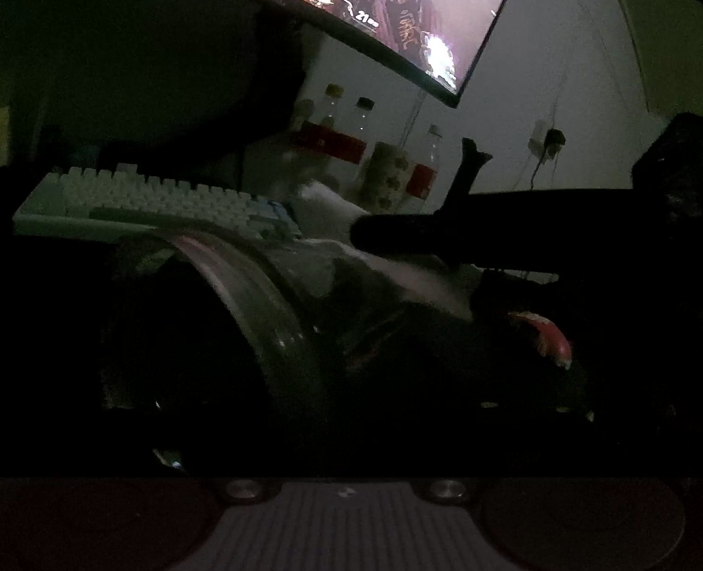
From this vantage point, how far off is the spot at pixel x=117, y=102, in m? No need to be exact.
approximately 0.39 metres

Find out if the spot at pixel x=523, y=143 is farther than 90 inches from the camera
no

